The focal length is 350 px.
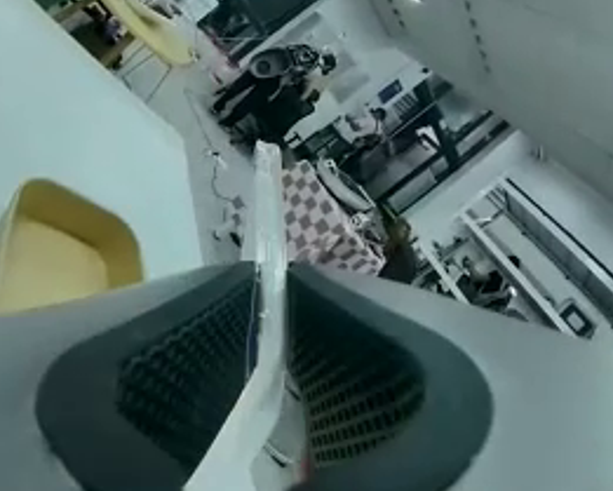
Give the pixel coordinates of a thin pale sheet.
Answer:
[268, 191]

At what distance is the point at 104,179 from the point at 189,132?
9.108 feet

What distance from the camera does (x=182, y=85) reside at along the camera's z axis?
10.830 feet

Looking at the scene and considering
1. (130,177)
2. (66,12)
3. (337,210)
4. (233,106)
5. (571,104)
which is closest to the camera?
(130,177)

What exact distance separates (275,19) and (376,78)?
1918 millimetres

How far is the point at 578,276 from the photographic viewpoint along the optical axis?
2.73m

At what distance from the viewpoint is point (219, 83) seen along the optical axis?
423.0 cm

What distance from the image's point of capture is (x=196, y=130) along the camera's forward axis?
3.09 meters

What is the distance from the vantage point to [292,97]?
4.00 meters

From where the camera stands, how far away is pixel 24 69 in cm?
30.7

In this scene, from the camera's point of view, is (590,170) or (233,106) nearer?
(590,170)

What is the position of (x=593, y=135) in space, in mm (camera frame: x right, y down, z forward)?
(2784, -809, 2857)

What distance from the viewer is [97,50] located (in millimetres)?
1166

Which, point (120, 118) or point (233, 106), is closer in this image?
point (120, 118)

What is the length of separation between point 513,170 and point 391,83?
8.373 ft

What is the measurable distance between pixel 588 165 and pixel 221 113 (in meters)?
4.05

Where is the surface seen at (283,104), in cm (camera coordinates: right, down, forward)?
(-27.5, -166.3, 402.5)

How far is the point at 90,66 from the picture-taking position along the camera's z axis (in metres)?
0.44
